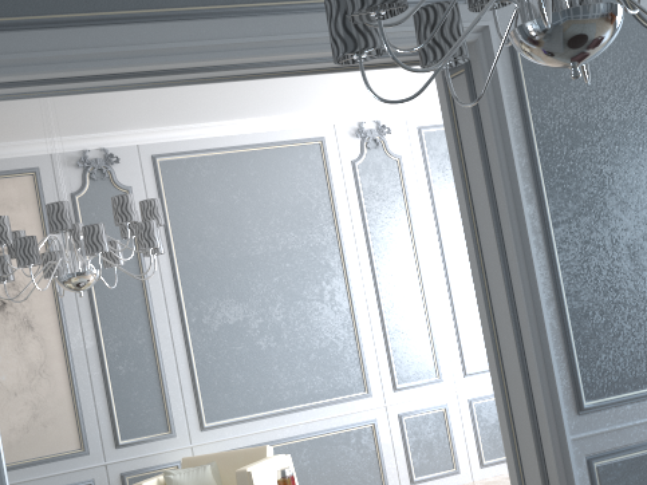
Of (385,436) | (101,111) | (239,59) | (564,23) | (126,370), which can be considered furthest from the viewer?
(385,436)

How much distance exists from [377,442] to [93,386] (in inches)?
81.2

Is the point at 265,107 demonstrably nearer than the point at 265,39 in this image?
No

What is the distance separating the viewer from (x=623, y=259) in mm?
4719

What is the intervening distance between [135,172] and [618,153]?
3.79 meters

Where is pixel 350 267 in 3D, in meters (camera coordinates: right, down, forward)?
(0.18, 0.18, 8.34)

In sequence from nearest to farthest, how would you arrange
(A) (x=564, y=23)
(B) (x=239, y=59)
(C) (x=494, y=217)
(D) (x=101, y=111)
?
(A) (x=564, y=23)
(B) (x=239, y=59)
(C) (x=494, y=217)
(D) (x=101, y=111)

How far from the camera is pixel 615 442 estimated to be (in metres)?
4.57

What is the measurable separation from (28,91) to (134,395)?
382cm

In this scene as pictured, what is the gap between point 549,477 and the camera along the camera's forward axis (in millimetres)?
4492

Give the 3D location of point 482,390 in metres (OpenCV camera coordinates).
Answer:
(1.15, 1.07, 8.67)

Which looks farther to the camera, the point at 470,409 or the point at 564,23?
the point at 470,409

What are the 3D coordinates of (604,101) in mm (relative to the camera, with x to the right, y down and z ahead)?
(1090, -545, 4793)

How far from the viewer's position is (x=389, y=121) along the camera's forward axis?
8664 millimetres

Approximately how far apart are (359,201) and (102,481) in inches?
105

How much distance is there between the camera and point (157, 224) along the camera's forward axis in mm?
6081

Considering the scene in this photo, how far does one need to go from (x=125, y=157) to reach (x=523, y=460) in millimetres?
3972

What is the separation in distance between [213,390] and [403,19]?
18.0 feet

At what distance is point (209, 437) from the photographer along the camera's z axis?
768 centimetres

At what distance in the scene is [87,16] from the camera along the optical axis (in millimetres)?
3869

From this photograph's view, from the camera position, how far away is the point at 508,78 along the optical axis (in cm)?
460

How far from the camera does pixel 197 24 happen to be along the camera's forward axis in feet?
13.3

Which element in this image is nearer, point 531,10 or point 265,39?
point 531,10
